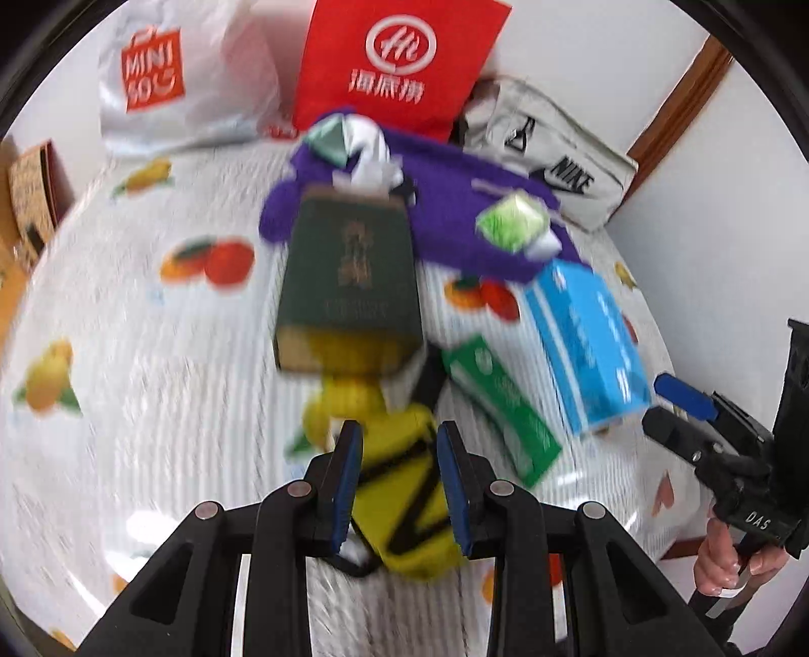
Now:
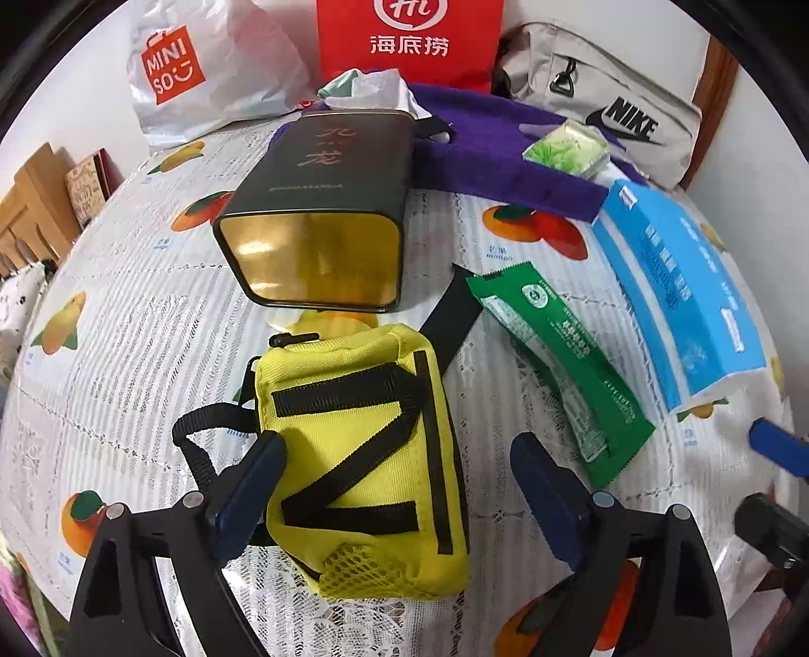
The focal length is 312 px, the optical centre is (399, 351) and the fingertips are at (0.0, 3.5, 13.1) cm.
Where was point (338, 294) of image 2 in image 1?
[349, 366]
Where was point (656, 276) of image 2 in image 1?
[571, 343]
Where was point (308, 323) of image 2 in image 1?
[330, 391]
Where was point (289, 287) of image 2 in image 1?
[313, 362]
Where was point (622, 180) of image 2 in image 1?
[556, 256]
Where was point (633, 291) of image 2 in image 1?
[553, 351]
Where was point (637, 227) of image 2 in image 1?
[563, 306]
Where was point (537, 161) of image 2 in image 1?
[488, 234]
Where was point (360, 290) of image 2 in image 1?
[367, 364]
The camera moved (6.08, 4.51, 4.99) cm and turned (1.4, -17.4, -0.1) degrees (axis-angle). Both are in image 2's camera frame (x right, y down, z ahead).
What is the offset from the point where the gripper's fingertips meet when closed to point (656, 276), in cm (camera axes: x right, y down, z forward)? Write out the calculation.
Same point in image 1: (571, 343)
Lens distortion: too large to triangulate
Depth by eye: about 13.8 cm
Right of the camera: about 15.7 cm
Down from the camera: about -4.6 cm
Offset = (right, down, depth) - fingertips = (15.7, -4.6, 13.8) - (0.0, 3.5, 13.1) = (15.7, -8.1, 0.7) cm
Between the fingers? no
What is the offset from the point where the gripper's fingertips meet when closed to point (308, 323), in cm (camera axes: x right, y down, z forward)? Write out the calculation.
Same point in image 1: (330, 391)
Lens distortion: small
Without the rotation = (330, 391) rotated by (-1.4, 17.4, 0.1) degrees = (426, 398)
Shift in x = 426 - 308 = 118 px
Pixels from centre = 426 - 399 = 27 px
Depth = (focal length * move right - pixels from centre * move ahead) / shift = (312 * 6.08 - 27 * 4.99) / 118 = (1896.96 - 134.73) / 118 = 1762.23 / 118 = 14.9 cm
Right of the camera: about -4.5 cm
Down from the camera: about -1.4 cm
Offset = (right, down, depth) - fingertips = (-4.5, -1.4, 14.9) - (0.0, 3.5, 13.1) = (-4.5, -4.9, 1.8) cm
Between the fingers? no
